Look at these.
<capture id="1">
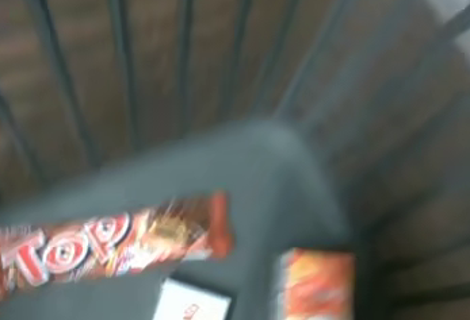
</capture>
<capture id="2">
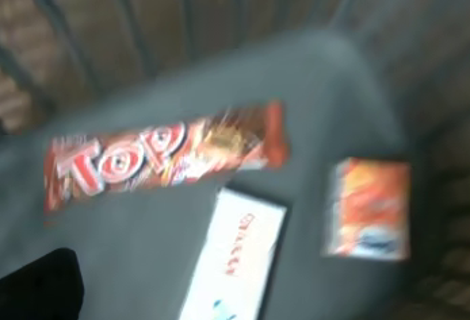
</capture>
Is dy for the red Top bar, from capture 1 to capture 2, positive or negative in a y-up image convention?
Positive.
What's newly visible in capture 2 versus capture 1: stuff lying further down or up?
Down.
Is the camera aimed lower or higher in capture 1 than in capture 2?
Higher.
